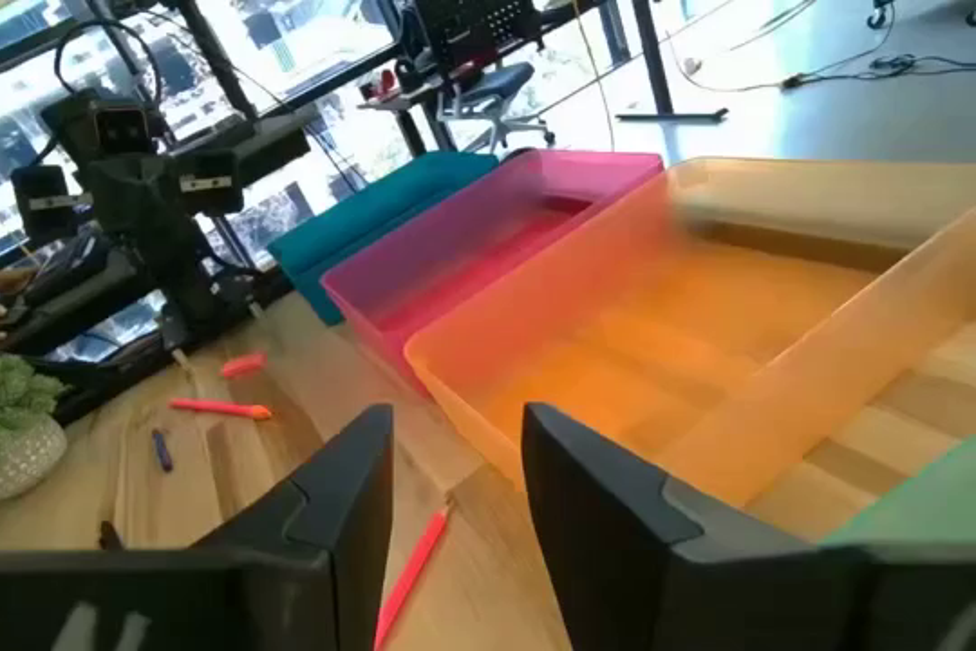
The lateral and vertical move bringing the gripper in line with the pink pencil located at column 394, row 608 is 1.7 centimeters left and 17.6 centimeters down.
Moving straight along its axis, the tool tip reaches the level of the pink pencil located at column 394, row 608 after 12.5 centimeters.
